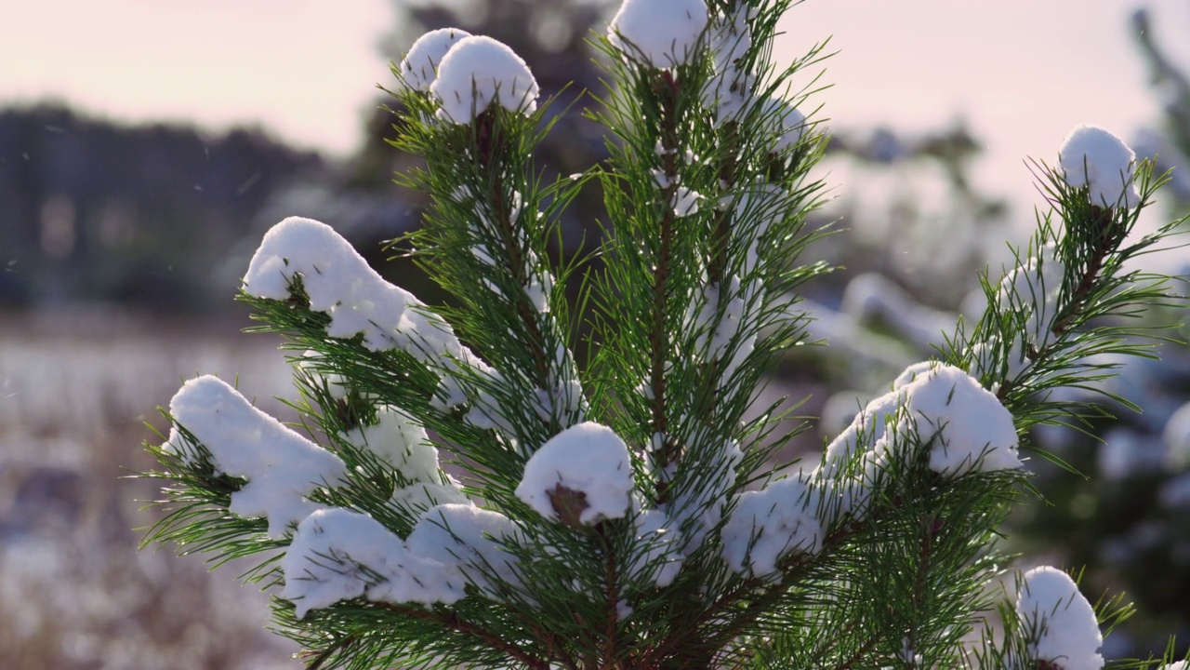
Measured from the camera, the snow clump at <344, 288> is 64.5 cm away.
